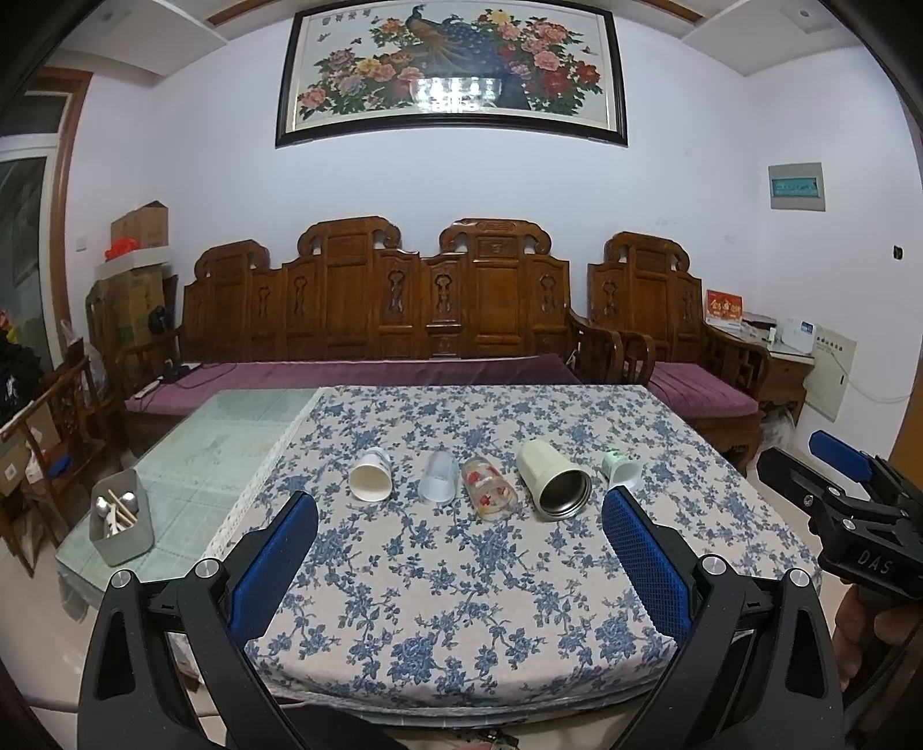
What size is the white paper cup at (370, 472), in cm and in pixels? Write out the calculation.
Real size ≈ 9.0 cm
Endpoints: (370, 448), (370, 502)
Apparent size = 502 − 448 = 54 px
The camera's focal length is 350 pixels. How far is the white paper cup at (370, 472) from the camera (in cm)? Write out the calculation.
Distance = focal length × real size ÷ apparent size = 350 × 9.0 ÷ 54 = 58.3 cm
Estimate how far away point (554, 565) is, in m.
0.426
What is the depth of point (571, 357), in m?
1.486
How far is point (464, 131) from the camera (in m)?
1.375
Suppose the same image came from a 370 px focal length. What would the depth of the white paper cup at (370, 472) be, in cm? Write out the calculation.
Distance = focal length × real size ÷ apparent size = 370 × 9.0 ÷ 54 = 61.7 cm
